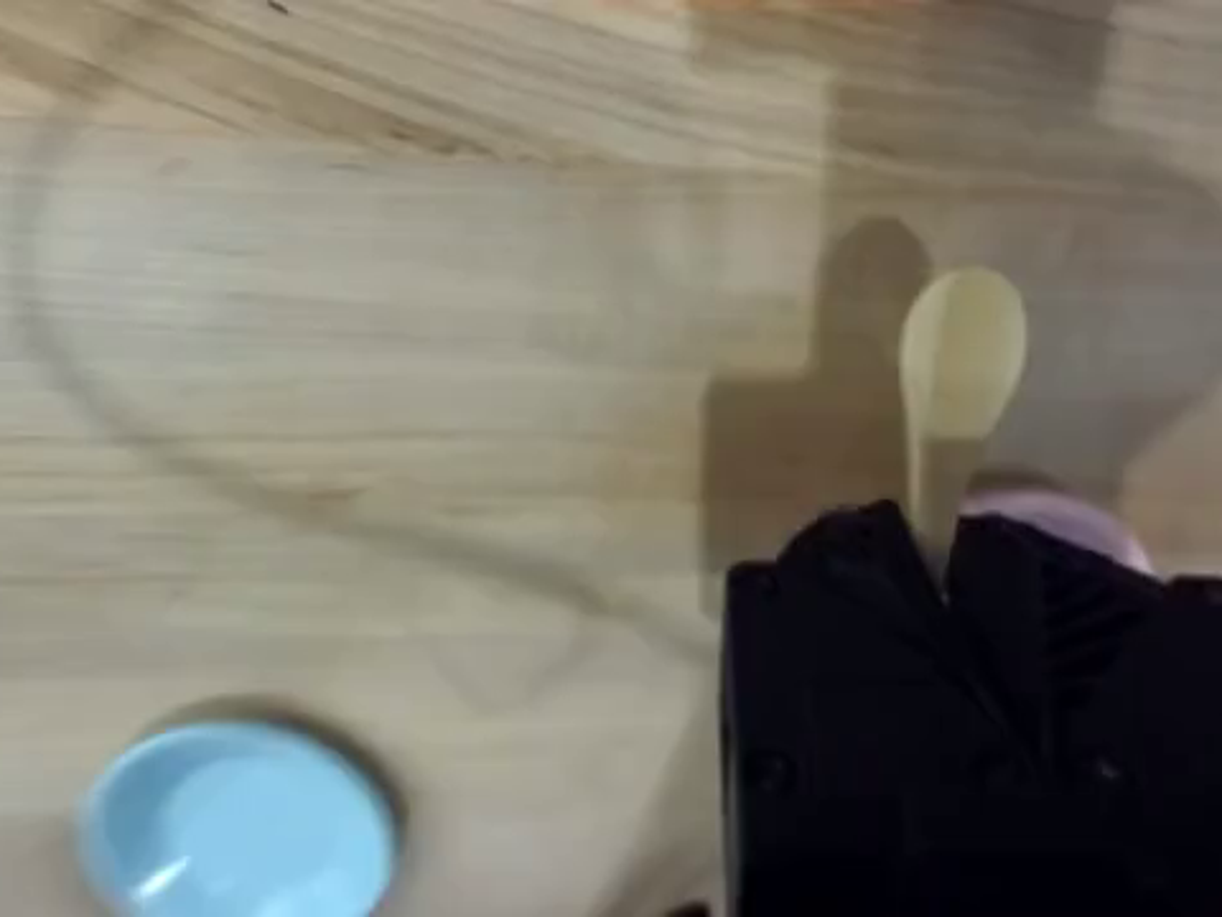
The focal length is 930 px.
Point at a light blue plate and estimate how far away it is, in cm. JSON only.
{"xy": [238, 816], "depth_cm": 25.6}
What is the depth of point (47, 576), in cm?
23.1
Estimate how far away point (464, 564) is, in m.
0.236
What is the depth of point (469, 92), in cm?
19.6
